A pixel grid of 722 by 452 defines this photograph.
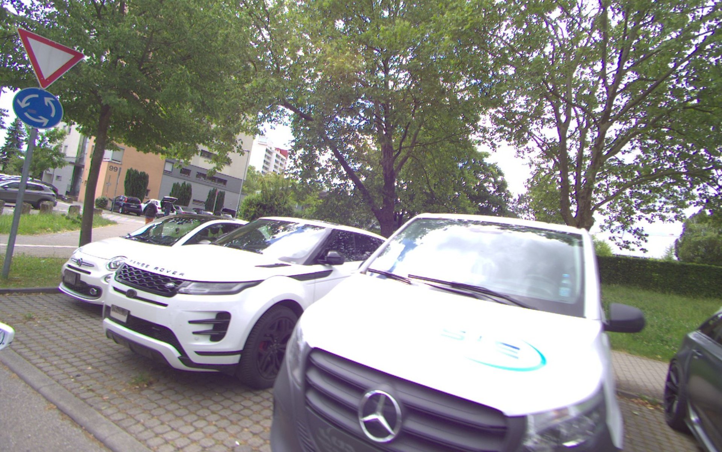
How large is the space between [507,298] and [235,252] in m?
2.72

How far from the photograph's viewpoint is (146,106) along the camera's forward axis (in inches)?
332

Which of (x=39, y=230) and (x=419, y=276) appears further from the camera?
(x=39, y=230)

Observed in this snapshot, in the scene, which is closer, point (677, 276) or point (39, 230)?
point (39, 230)

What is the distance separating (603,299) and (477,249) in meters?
1.71

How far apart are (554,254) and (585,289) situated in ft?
3.77

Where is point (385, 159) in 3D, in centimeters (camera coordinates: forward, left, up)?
(1922, -119, 380)

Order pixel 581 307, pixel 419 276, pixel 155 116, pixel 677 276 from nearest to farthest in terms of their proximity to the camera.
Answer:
pixel 581 307, pixel 419 276, pixel 155 116, pixel 677 276

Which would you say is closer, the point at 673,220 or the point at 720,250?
the point at 673,220

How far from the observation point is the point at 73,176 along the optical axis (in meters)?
45.9

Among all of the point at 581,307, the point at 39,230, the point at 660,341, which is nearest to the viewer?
the point at 581,307

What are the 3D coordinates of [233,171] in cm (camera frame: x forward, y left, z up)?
(4980, 1735, 828)

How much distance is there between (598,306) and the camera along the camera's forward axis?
7.26 ft

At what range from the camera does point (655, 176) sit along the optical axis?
1397 cm

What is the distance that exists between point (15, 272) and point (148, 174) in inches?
1603

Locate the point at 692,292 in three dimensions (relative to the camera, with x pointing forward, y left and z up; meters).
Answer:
(15.88, -14.10, -2.32)

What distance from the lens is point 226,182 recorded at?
49.4m

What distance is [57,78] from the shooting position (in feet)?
19.2

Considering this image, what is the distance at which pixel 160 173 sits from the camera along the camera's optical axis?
140 ft

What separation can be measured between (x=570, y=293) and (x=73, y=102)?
9502mm

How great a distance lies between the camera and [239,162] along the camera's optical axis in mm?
50324

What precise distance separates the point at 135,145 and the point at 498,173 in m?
47.3

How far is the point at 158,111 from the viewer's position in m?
8.93
